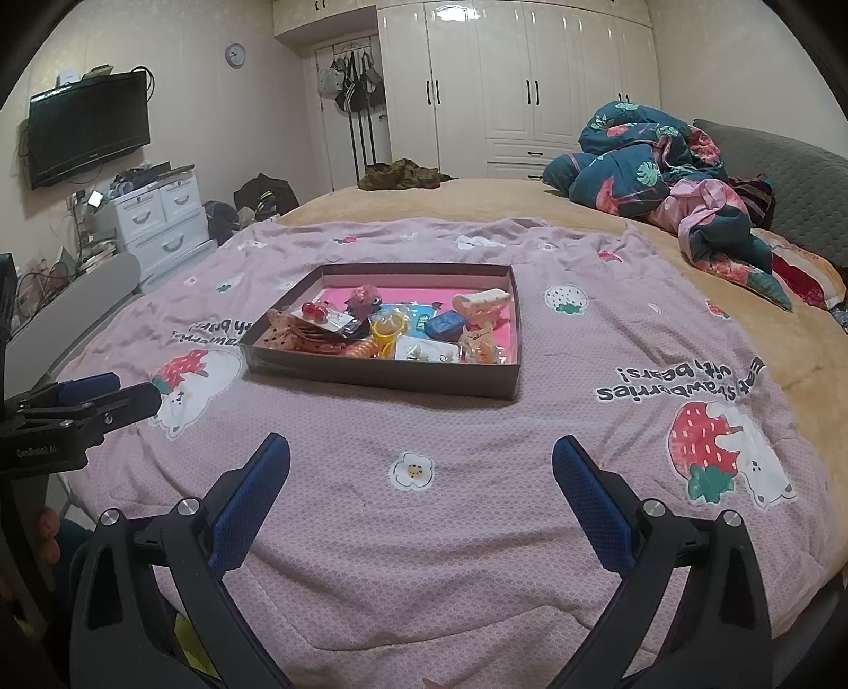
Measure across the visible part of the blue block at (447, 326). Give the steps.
Real span ≈ 4.2 cm
Edge pixels: (424, 323), (463, 328)
Apparent span = √((463 − 424)² + (328 − 323)²) = 39 px
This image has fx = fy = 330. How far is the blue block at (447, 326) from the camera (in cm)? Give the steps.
Distance = focal length × real span ÷ apparent span = 330 × 4.2 ÷ 39 = 35.5 cm
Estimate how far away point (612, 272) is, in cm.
46.7
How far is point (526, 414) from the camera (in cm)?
26.5
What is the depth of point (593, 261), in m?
0.481
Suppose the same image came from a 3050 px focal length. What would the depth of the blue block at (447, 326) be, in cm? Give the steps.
Distance = focal length × real span ÷ apparent span = 3050 × 4.2 ÷ 39 = 328.5 cm
